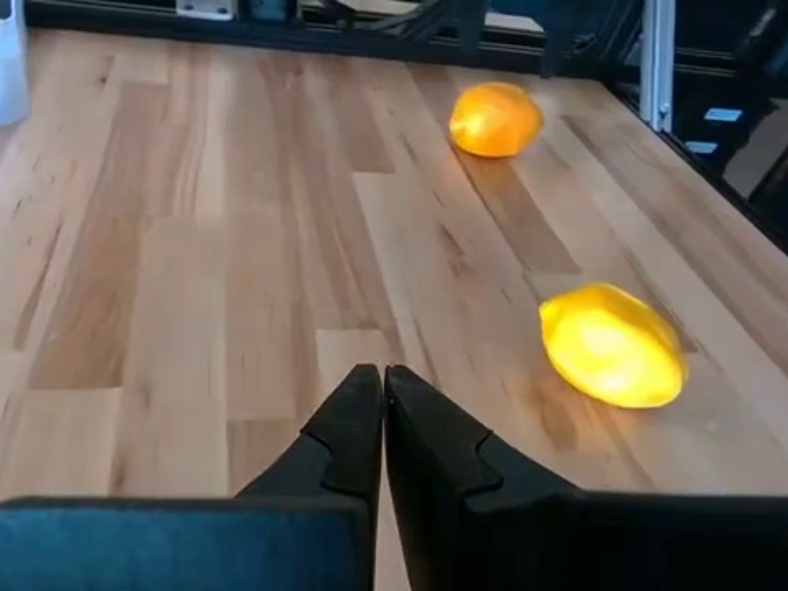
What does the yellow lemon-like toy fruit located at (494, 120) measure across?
Around 7 centimetres.
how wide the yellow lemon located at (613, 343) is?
Around 5 centimetres.
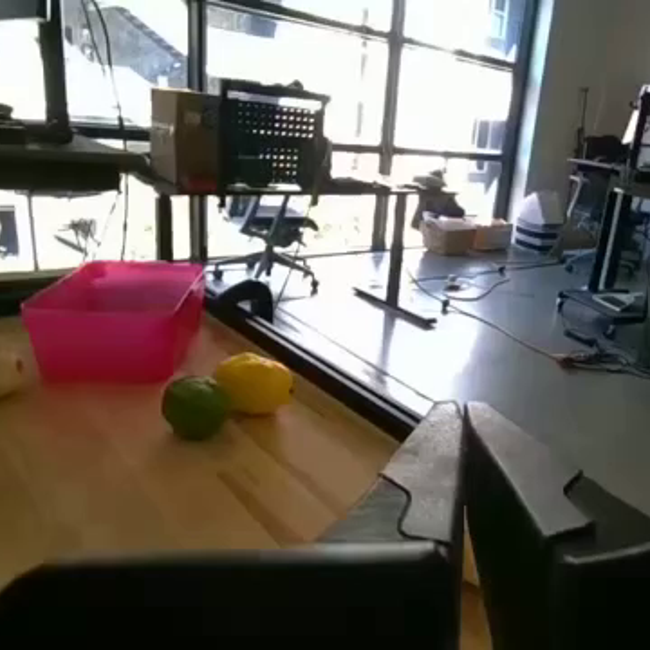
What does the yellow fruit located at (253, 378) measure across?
Around 6 centimetres.
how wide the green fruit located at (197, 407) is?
Around 5 centimetres.
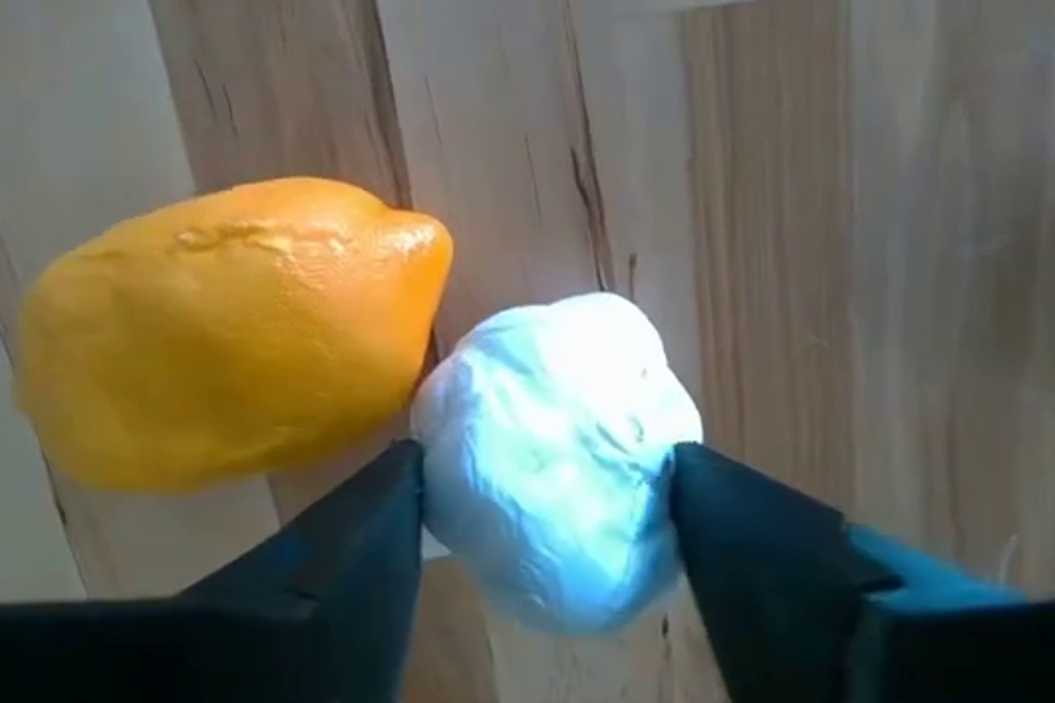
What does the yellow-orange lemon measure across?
Around 4 centimetres.
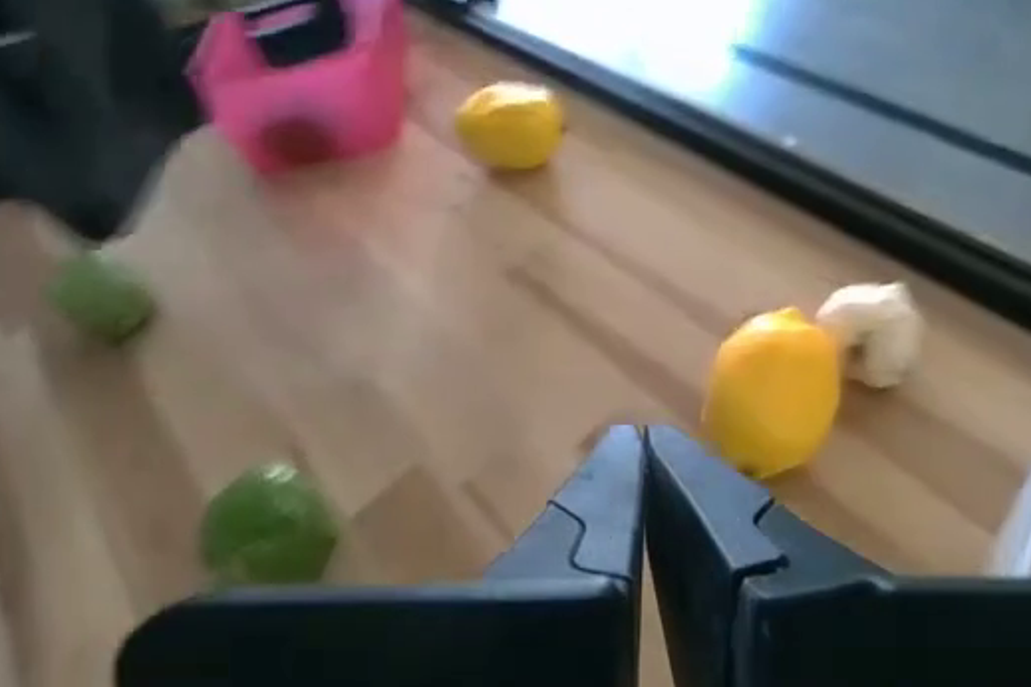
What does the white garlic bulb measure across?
Around 3 centimetres.
